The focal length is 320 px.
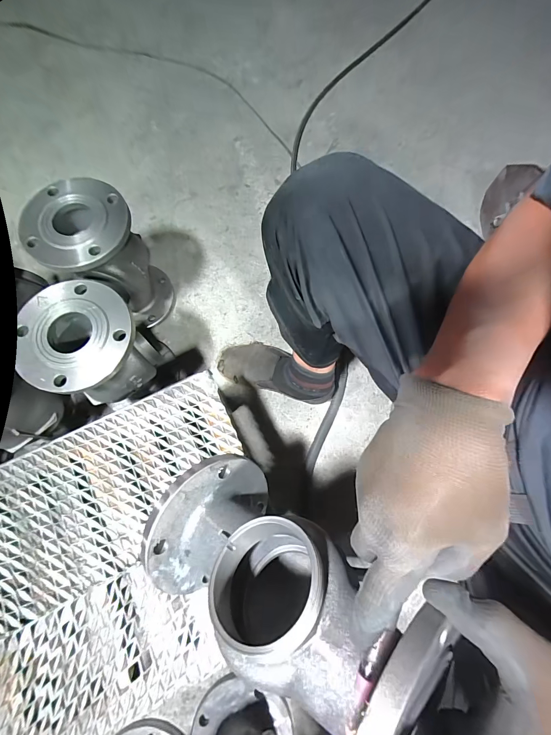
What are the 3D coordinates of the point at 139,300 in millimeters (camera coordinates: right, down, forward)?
(-321, -158, 758)

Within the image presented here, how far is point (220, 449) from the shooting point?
0.514 meters

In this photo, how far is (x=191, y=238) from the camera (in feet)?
2.769

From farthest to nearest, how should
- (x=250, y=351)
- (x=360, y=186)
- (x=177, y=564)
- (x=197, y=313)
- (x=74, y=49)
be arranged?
(x=74, y=49) > (x=197, y=313) > (x=250, y=351) > (x=177, y=564) > (x=360, y=186)

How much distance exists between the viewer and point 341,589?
10.67 inches

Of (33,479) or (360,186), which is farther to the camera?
(33,479)

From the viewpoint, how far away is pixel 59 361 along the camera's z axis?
468mm

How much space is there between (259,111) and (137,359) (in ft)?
2.880

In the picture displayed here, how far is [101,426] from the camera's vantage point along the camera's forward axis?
522 mm

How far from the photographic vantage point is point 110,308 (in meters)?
0.494

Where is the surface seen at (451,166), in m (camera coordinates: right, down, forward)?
(0.587, -0.666, 1.071)

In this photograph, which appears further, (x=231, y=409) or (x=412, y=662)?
(x=231, y=409)

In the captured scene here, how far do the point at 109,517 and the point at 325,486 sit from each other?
1.336 ft

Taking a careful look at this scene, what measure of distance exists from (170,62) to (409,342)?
128.4 cm

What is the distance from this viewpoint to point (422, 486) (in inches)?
7.61

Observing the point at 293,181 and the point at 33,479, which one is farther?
the point at 33,479

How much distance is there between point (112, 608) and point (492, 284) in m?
0.604

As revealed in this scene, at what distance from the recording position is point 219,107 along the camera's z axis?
0.990m

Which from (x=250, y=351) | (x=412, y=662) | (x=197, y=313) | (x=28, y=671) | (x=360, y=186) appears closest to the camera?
(x=412, y=662)

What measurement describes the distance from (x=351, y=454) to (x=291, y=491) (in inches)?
6.19

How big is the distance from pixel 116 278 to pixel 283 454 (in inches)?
19.24

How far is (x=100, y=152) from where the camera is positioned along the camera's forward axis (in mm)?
912

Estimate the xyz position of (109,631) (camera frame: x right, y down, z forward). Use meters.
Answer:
(-0.231, 0.366, 0.448)
